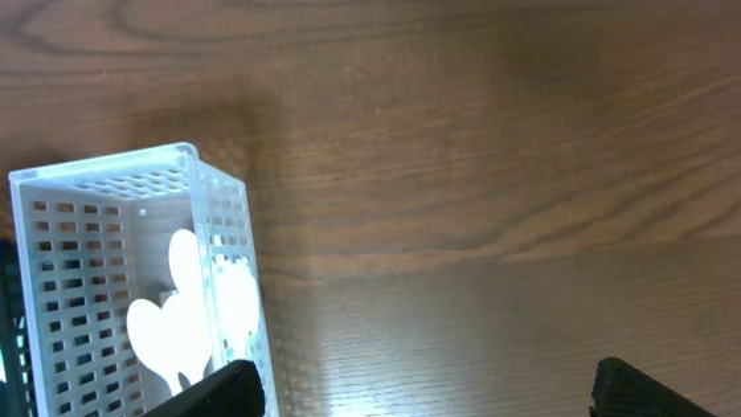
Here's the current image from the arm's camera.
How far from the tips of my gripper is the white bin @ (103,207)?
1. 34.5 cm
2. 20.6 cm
1.
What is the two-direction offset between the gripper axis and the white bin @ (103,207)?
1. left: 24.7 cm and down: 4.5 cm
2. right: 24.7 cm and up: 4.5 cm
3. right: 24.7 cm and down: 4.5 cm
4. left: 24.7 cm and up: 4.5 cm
1.
